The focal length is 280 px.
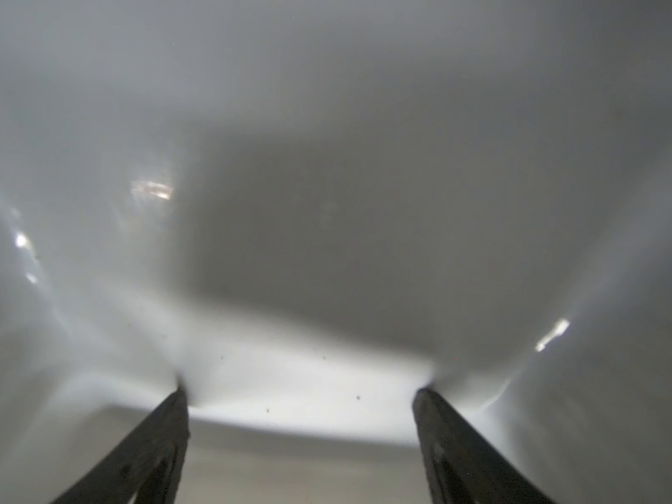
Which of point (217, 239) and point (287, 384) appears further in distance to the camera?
point (287, 384)

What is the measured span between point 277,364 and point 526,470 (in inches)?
2.91

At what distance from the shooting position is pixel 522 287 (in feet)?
0.24

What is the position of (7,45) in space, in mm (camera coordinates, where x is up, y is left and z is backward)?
(29, 49, -37)

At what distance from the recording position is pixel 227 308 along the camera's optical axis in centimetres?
6.9

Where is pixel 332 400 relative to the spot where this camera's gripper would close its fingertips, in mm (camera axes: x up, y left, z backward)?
(3, -8, 0)

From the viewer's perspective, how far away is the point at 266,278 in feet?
0.21

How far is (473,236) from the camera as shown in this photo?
0.204ft

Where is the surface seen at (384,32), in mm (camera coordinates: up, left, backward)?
(30, -7, -42)

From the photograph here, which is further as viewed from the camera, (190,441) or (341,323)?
(190,441)

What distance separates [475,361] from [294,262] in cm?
6.3

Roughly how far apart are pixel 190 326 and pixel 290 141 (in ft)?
0.17

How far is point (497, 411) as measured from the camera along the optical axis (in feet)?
0.31

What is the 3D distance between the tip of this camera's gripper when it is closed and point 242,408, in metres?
0.02

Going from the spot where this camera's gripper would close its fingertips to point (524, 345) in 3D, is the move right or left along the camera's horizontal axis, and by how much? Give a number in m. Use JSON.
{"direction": "right", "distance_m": 0.062}

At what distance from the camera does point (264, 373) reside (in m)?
0.09

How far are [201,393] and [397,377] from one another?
6.3 centimetres

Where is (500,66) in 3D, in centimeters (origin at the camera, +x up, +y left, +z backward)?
(2.7, -2.5, -4.6)

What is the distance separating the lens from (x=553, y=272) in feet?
0.23

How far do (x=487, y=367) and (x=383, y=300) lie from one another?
4.4cm

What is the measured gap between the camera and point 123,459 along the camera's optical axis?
2.44 inches

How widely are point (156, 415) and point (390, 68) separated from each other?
98 mm

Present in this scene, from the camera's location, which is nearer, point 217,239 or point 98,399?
point 217,239

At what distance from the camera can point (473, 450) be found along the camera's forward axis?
0.07m
